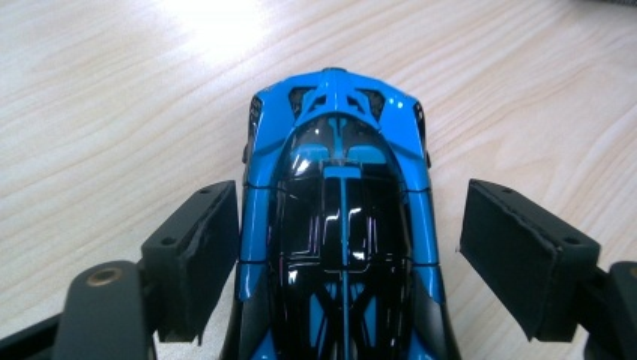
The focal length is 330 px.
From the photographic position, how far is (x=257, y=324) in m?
0.078

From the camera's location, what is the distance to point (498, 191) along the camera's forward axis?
86mm

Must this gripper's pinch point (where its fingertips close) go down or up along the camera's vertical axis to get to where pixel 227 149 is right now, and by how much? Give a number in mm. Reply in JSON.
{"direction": "up", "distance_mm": 21}

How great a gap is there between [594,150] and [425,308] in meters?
0.130

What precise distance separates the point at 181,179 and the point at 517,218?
0.395 feet

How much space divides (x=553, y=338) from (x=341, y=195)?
0.054 meters

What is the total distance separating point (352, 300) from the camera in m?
0.078

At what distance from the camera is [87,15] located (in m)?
0.175

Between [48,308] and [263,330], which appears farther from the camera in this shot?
[48,308]

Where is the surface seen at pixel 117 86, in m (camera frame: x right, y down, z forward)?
(-0.096, -0.045, 0.155)

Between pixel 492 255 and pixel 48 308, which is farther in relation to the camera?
pixel 48 308

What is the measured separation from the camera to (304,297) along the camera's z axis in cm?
7.8

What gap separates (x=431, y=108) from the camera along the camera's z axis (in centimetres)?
15.7

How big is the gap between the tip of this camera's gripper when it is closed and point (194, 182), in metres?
0.066

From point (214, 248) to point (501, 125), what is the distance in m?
0.142

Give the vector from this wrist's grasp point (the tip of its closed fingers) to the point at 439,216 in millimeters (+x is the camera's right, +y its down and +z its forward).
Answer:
(40, 7, 19)

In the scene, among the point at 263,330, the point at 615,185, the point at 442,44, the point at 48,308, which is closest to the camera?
the point at 263,330

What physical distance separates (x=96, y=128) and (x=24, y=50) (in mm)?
66

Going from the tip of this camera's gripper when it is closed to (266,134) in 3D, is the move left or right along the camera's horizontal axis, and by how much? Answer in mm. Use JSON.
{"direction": "left", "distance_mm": 26}

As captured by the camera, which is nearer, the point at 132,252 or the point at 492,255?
the point at 492,255

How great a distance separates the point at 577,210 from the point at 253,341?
0.140 metres

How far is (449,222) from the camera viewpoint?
13.2 cm

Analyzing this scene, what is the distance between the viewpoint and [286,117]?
0.349 feet

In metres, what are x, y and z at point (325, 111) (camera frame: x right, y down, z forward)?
(0.002, -0.022, 0.105)

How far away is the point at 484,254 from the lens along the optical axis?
0.084 meters

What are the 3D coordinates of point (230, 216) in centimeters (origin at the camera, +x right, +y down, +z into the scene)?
(-2.3, 1.0, 8.6)

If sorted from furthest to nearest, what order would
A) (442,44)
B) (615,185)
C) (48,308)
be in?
(442,44), (615,185), (48,308)
